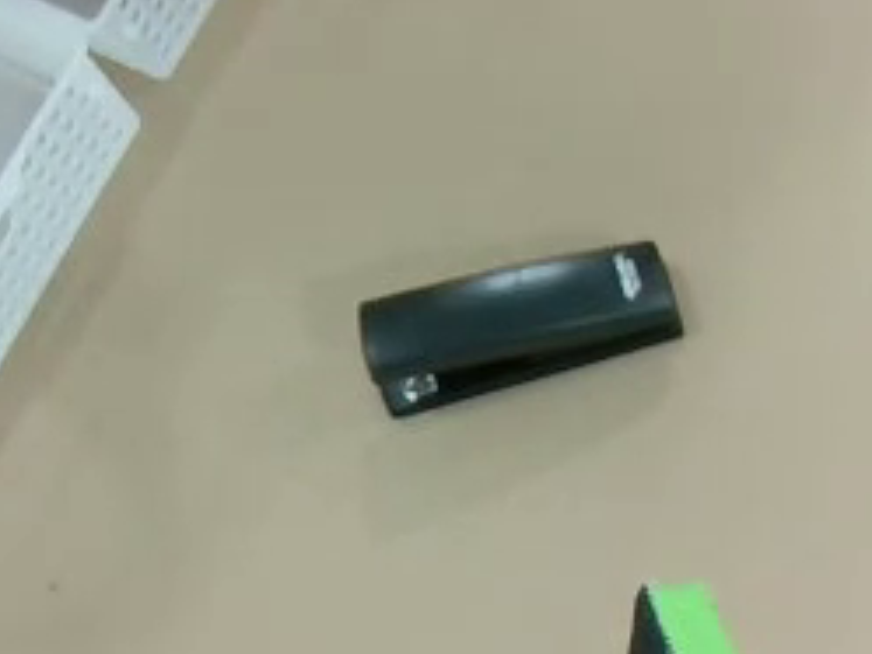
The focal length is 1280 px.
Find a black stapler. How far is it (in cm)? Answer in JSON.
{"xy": [446, 344], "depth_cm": 45.6}
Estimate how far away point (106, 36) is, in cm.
54.0
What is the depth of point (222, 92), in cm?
58.2
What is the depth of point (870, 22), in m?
0.472
